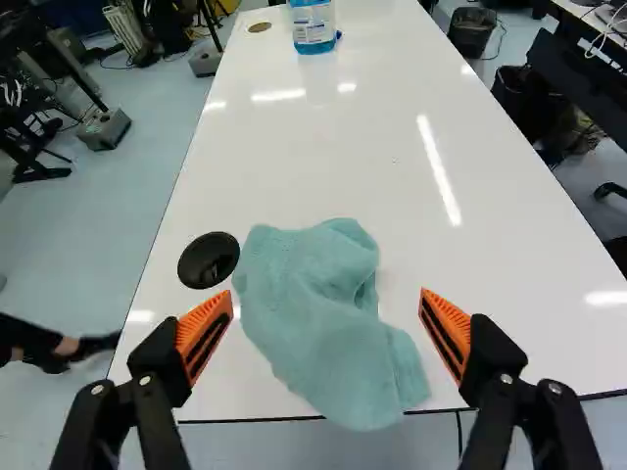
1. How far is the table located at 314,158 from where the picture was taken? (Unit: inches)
15.8
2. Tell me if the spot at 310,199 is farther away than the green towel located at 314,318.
Yes
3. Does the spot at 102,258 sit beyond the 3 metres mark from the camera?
No
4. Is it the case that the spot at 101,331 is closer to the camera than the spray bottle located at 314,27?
No
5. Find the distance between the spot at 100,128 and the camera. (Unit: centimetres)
176.0
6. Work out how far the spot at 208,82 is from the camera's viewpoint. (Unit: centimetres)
222.1
